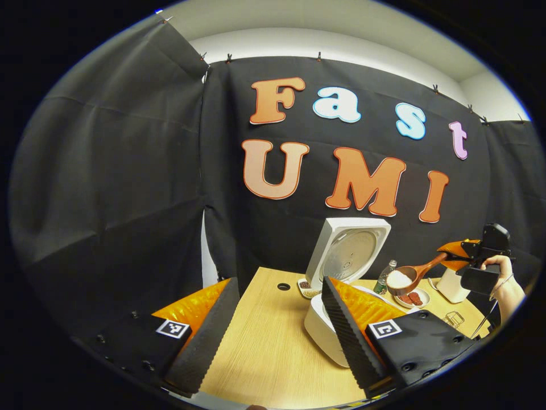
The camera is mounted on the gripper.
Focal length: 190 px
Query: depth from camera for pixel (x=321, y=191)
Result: Approximately 80.1 centimeters.
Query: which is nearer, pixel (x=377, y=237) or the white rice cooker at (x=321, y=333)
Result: The white rice cooker at (x=321, y=333).
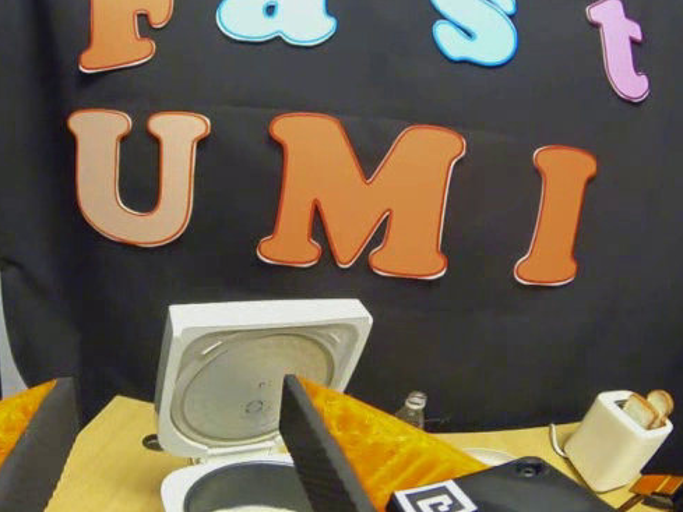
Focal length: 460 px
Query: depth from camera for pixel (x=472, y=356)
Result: Approximately 89.3 centimeters.
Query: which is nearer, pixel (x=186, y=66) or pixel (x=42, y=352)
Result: Pixel (x=186, y=66).
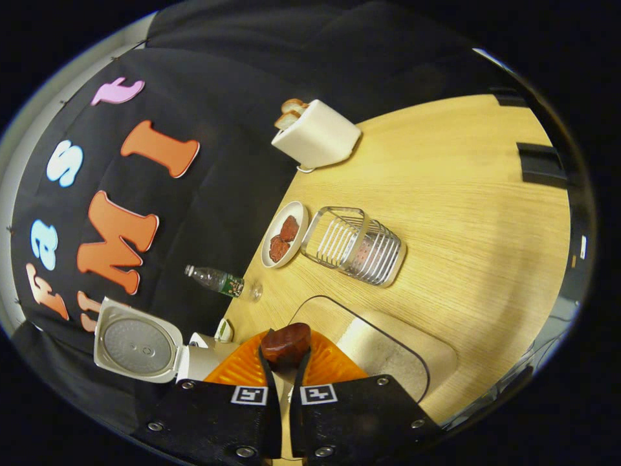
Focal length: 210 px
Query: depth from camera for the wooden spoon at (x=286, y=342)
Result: Approximately 10.1 centimeters.
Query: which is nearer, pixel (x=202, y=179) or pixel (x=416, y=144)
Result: Pixel (x=416, y=144).
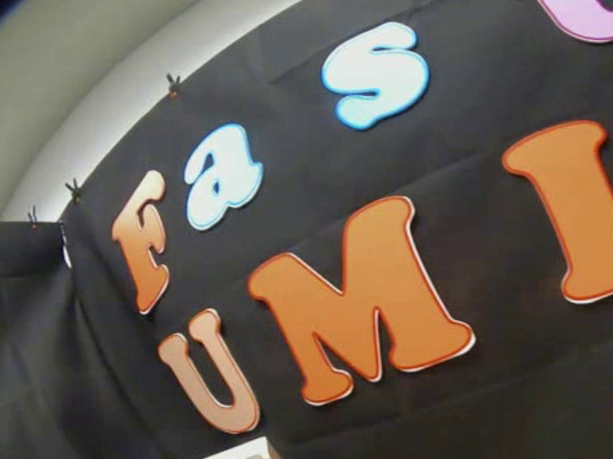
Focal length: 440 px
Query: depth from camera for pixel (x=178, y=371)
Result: Approximately 96.0 centimeters.
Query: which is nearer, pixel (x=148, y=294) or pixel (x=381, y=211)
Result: Pixel (x=381, y=211).
